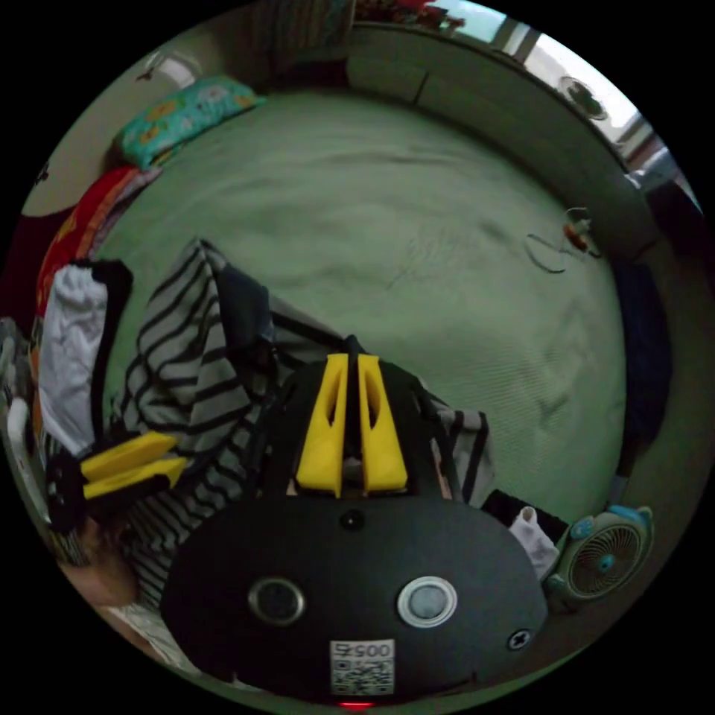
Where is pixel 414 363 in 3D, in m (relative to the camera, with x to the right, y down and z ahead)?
(0.077, 0.002, 0.289)

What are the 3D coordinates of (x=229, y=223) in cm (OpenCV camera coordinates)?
(-24.6, -26.0, 29.4)

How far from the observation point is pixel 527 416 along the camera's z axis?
0.973 ft

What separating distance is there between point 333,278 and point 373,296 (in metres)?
0.066

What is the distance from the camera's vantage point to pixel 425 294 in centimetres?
31.0

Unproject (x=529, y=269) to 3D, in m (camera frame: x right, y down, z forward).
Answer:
(0.395, -0.214, 0.363)

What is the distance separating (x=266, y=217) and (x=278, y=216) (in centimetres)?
2.5

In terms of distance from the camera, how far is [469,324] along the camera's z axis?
0.310 meters

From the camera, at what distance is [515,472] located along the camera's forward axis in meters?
0.275

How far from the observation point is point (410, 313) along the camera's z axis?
0.300 m

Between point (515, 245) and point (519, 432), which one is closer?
point (519, 432)

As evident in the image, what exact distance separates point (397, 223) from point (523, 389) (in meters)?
0.379

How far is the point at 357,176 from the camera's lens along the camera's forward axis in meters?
0.345

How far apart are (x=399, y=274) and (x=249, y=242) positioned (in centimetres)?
26.1

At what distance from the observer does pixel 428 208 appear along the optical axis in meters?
0.352

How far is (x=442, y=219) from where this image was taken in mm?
351

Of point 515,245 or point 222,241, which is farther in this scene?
point 515,245

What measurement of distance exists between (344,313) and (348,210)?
0.694ft

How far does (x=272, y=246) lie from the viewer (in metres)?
0.295

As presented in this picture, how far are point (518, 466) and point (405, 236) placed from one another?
1.505ft
